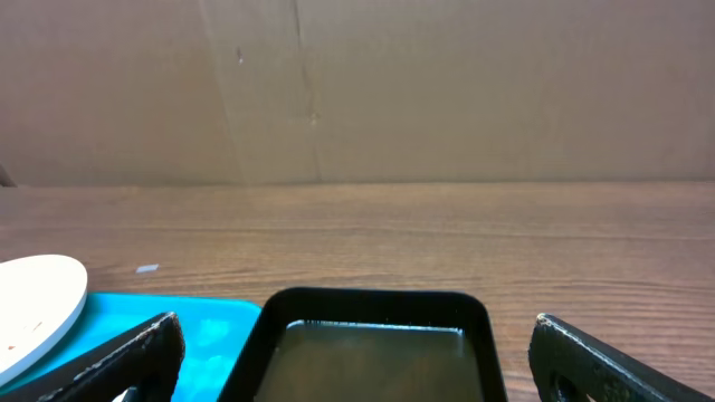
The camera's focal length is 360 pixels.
The spot at pixel [554, 117] is at a depth of 551mm.
In camera coordinates, the spot at pixel [444, 31] has a depth of 516mm.
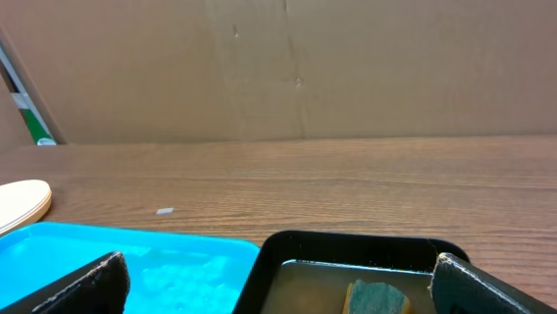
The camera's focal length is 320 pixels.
The spot at pixel [529, 3] is at a depth of 452mm.
In camera coordinates, the spot at pixel [289, 268] has a depth of 339mm.
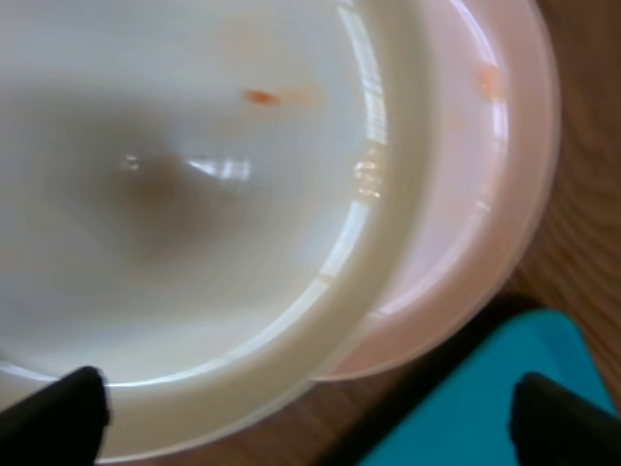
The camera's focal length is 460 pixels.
The spot at pixel [133, 366] is at a depth of 189mm.
In camera coordinates, the spot at pixel [484, 44] has a depth of 210mm.
